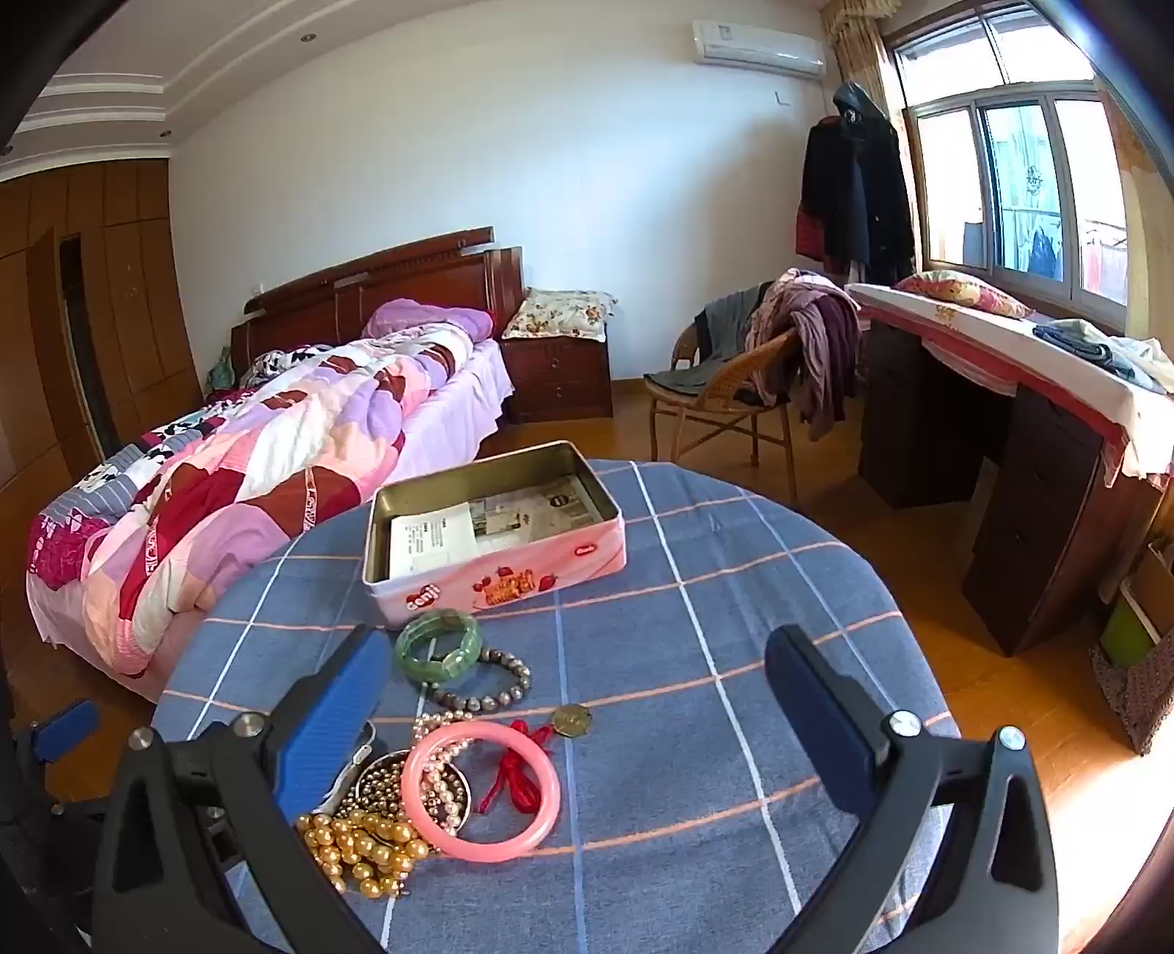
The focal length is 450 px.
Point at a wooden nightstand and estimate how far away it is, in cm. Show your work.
Position in the image: (560, 379)
Opposite edges: (553, 337), (559, 419)
Apparent span = √((559 - 553)² + (419 - 337)²) = 82 px
Physical span ≈ 42.8 cm
Distance = focal length × physical span / apparent span = 450 × 42.8 / 82 = 234.9 cm
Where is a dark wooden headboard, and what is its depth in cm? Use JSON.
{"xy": [328, 306], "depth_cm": 220.5}
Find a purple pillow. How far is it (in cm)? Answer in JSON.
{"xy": [393, 316], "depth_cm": 199.4}
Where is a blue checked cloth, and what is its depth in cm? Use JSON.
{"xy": [698, 826], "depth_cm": 16.6}
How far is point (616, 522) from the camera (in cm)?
32.3
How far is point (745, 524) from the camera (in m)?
0.365
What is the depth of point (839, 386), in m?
1.036
